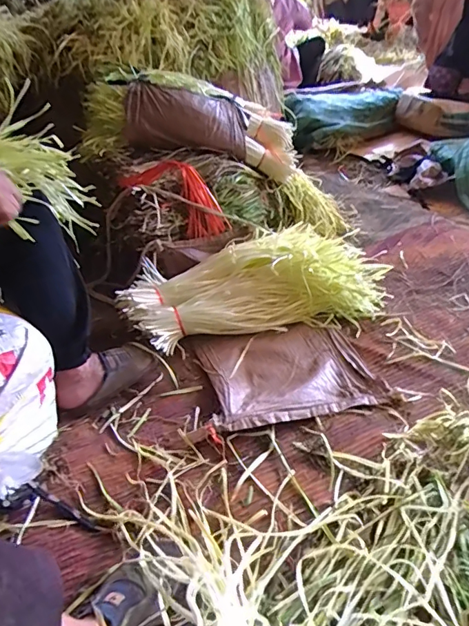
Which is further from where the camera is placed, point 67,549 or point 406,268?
point 406,268

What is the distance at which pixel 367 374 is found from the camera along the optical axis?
962 mm

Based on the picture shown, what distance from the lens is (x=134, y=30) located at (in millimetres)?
1452

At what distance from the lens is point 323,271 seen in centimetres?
107.3

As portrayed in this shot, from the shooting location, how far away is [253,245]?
118.9 cm

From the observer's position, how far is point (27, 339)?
772 millimetres

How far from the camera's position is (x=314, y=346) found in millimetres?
1038

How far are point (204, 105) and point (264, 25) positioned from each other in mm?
791

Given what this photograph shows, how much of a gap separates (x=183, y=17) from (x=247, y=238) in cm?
85.8

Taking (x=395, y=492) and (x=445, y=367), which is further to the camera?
(x=445, y=367)

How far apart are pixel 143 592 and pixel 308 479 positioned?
12.34 inches

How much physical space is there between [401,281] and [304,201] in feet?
1.252

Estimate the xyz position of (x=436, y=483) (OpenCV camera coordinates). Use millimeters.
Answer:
(312, 264, 712)

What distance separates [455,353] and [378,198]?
0.839m

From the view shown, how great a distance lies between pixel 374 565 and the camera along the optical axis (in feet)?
2.049

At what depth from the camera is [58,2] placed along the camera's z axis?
1.495 m

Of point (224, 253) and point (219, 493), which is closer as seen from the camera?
point (219, 493)

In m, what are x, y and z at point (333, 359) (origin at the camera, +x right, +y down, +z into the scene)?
(0.217, 0.101, 1.004)

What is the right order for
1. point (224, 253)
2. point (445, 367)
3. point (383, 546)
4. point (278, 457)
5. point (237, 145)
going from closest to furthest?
point (383, 546) → point (278, 457) → point (445, 367) → point (224, 253) → point (237, 145)

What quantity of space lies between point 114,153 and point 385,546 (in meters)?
1.124

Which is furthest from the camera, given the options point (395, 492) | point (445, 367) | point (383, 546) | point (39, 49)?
point (39, 49)

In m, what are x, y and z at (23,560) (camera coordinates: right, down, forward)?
(-0.215, 0.252, 0.471)

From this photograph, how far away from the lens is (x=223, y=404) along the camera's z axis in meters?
0.884
